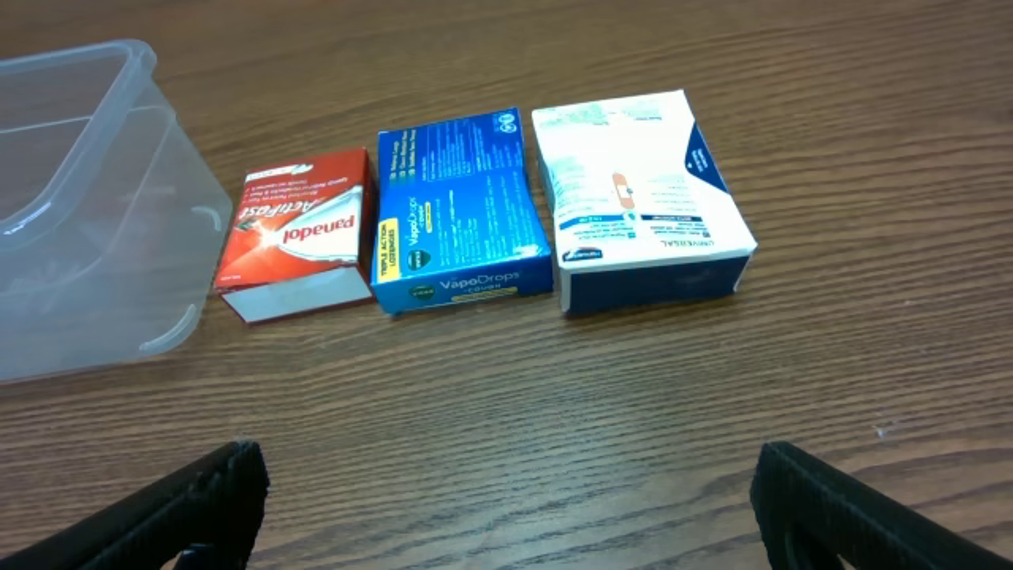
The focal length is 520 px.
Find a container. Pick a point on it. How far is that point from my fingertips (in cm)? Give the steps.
Where the fingertips would meet: at (500, 471), depth ≈ 9.5 cm
Container: at (114, 200), depth ≈ 21.8 cm
Ahead = object depth - fingertip depth = 21.8 - 9.5 = 12.3 cm
Right of the fingertips ≈ -16.6 cm
Down from the fingertips ≈ -7.0 cm
Distance = √(ahead² + right² + down²) = √(12.3² + (-16.6)² + (-7.0)²) = 21.8 cm
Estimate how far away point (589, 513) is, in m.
0.187
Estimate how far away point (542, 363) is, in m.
0.225
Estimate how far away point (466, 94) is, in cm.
35.3
